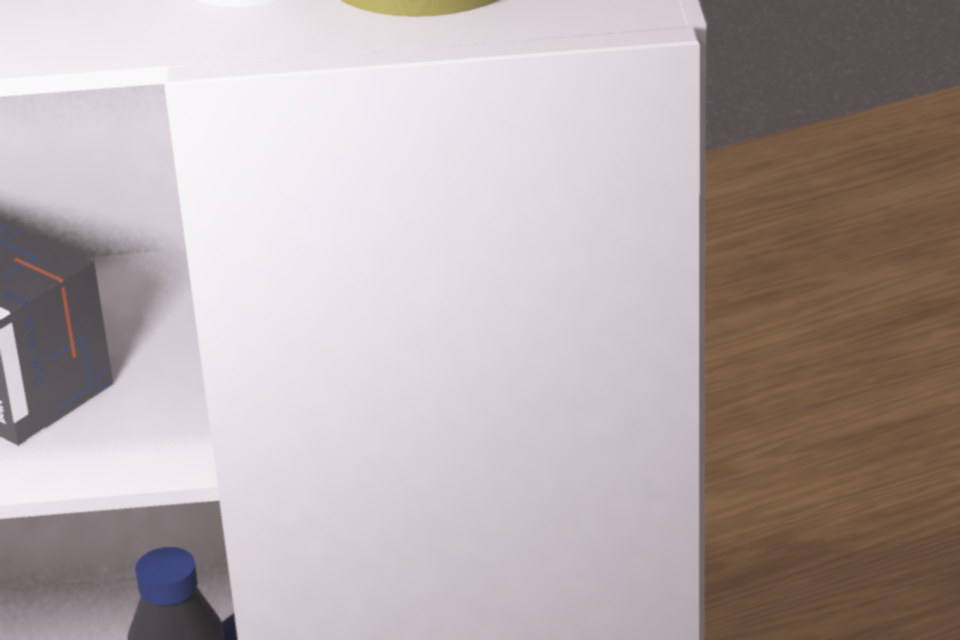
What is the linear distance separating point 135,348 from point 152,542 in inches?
8.63

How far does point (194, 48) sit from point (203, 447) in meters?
0.225

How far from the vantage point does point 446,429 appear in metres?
1.165

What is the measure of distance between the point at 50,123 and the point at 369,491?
286 mm

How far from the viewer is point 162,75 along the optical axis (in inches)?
42.13

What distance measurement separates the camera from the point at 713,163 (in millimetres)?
2307

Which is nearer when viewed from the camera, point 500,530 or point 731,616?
point 500,530

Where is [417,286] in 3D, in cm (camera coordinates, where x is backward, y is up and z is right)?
(-112.1, 1.5, -2.8)

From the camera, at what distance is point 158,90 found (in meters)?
1.314

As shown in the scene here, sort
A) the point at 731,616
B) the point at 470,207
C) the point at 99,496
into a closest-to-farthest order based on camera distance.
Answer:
the point at 470,207, the point at 99,496, the point at 731,616

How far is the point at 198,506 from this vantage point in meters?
1.466

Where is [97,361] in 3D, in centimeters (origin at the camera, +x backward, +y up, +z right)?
(-125.0, -2.0, -18.8)

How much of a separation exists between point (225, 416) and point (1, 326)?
12.2 centimetres

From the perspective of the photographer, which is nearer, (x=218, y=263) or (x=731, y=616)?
(x=218, y=263)

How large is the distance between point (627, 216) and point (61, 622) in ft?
1.689

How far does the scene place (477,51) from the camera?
1.066m

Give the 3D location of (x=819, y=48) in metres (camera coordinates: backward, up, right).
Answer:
(-3.927, 0.420, 0.525)

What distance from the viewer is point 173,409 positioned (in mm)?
1246

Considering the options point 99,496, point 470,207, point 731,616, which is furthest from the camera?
point 731,616

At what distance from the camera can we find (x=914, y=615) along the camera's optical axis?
1.779m

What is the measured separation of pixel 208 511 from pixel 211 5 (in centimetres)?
43.5

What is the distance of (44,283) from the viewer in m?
1.209
